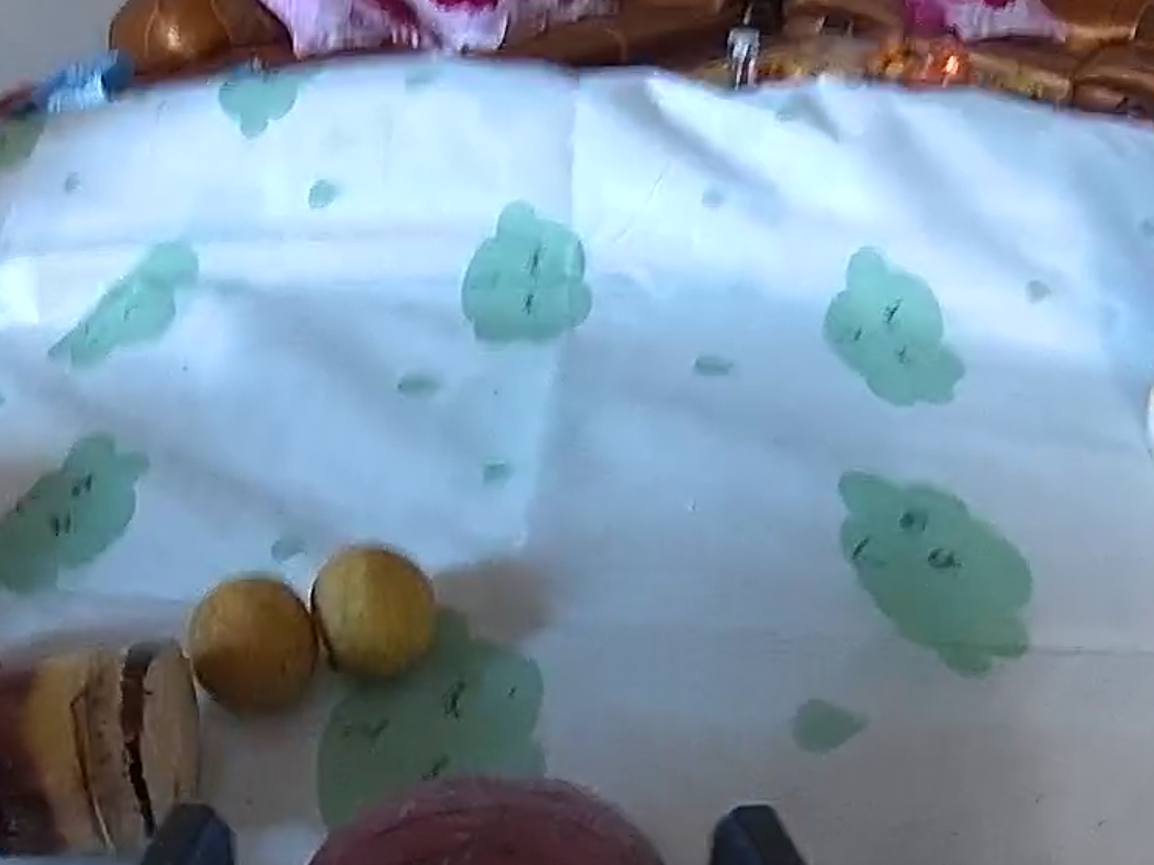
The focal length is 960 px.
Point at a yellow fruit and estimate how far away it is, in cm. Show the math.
Pixel: (251, 636)
Edges: (250, 577), (250, 713)
Apparent size = 713 - 577 = 136 px
Physical size ≈ 2.6 cm
Depth = focal length * physical size / apparent size = 960 * 2.6 / 136 = 18.4 cm
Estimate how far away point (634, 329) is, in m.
0.29
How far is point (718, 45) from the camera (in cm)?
271.3
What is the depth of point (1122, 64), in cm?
221.8
